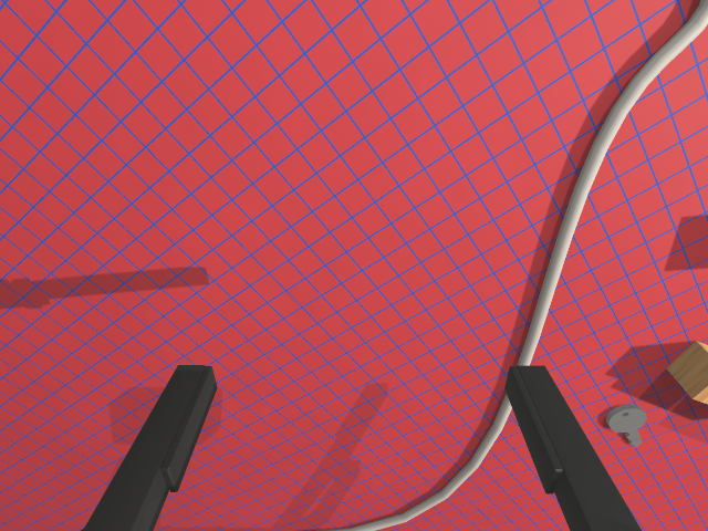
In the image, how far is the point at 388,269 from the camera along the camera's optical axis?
21.9cm

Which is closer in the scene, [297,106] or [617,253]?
[297,106]

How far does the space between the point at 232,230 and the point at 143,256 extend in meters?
0.052

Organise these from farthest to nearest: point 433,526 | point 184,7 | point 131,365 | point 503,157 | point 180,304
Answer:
point 433,526, point 131,365, point 180,304, point 503,157, point 184,7

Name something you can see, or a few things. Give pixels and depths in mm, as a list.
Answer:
- key (627, 422): 268 mm

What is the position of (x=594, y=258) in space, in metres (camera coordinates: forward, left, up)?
(0.212, -0.122, 0.004)

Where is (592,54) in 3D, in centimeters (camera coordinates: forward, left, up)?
(16.6, -9.4, 8.3)

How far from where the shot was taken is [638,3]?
0.514 ft

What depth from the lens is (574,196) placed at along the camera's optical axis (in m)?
0.191

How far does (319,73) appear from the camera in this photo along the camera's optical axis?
171 mm

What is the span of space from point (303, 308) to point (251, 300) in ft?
0.095

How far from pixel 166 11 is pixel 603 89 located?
0.581ft

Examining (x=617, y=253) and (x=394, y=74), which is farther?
(x=617, y=253)

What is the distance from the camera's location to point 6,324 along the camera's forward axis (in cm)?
24.4

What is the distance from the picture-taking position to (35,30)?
0.545ft

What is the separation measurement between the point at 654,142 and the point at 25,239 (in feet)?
0.996

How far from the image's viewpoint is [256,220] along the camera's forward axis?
8.11 inches

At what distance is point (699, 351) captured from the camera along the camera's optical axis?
0.767 ft
